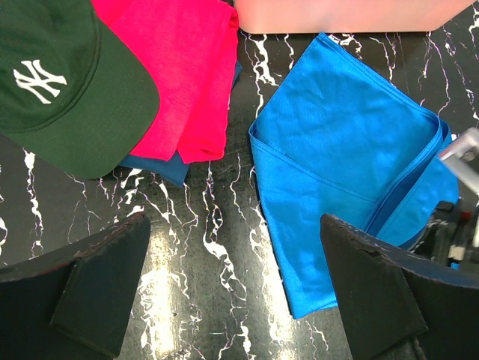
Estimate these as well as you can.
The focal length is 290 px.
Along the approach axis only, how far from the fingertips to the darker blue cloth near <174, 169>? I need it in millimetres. 140 mm.
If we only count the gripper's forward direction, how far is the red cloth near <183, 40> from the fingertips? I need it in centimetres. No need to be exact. 25 cm.
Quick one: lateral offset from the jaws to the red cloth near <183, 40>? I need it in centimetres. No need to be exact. 6 cm to the left.
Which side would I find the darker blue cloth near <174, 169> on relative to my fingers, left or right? Left.
